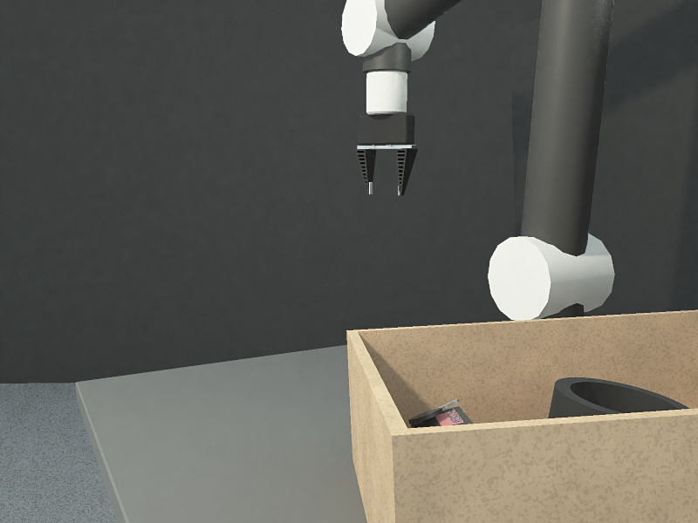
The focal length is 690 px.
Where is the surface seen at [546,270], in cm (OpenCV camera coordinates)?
(21.4, 1.0, 75.4)

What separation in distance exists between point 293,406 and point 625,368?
37.5 cm

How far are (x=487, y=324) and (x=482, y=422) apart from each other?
91 mm

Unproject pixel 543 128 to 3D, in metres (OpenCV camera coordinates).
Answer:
(0.213, -0.146, 0.763)

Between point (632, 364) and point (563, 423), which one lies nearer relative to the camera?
point (563, 423)

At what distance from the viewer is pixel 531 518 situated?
0.345m

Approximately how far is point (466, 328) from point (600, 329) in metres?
0.127

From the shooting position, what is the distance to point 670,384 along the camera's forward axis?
653 millimetres

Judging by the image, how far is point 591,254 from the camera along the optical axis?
0.793 meters

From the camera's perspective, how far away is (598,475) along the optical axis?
1.137ft

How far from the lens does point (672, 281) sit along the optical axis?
1.027 meters

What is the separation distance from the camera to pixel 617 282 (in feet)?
3.683

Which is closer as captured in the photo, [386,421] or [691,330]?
[386,421]

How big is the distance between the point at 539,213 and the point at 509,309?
118 millimetres

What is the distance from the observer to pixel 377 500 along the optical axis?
426 millimetres

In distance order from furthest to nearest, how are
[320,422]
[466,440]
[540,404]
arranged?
[320,422]
[540,404]
[466,440]

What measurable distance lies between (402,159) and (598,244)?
1.171ft

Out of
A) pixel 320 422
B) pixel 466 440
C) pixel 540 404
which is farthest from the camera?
pixel 320 422

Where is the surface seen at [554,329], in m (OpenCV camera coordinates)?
(0.190, 0.063, 0.641)

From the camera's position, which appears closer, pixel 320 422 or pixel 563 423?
pixel 563 423

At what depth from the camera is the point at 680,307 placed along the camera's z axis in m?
1.017

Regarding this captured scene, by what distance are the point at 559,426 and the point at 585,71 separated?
50.5cm

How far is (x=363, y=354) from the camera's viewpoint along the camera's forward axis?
1.733 feet
